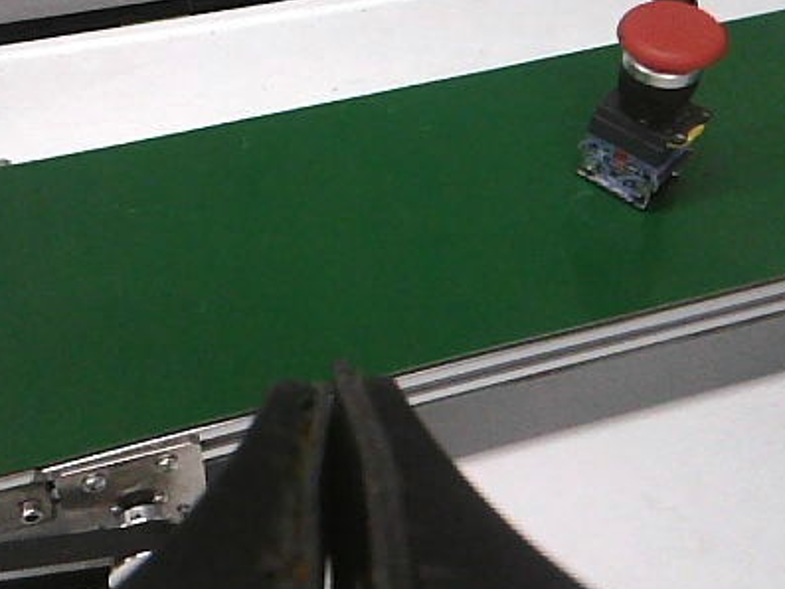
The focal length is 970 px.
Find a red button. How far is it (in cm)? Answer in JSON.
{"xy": [669, 36], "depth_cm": 35.4}
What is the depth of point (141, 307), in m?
0.37
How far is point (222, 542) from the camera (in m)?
0.08
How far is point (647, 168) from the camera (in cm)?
38.3
